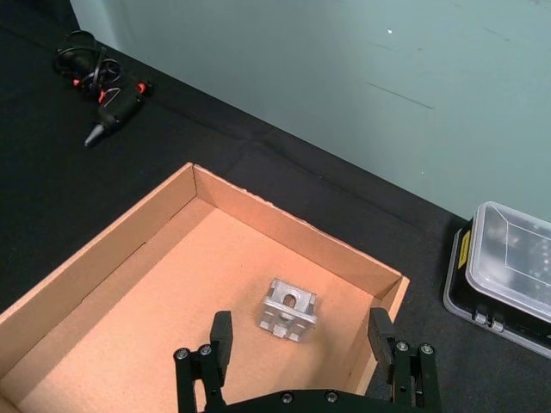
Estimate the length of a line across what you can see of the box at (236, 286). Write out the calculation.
Real size ≈ 24.6 cm
Endpoints: (32, 289), (407, 285)
Size in pixels = sqrt((407 - 32)^2 + (289 - 285)^2) = 375 px
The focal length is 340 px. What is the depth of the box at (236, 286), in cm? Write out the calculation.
Distance from the camera = focal length * real size / size in pixels = 340 * 24.6 / 375 = 22.3 cm
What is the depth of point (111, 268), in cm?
25.8
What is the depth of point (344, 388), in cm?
22.5
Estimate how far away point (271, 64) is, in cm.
68.2
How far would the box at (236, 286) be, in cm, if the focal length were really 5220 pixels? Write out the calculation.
Distance from the camera = focal length * real size / size in pixels = 5220 * 24.6 / 375 = 342.4 cm
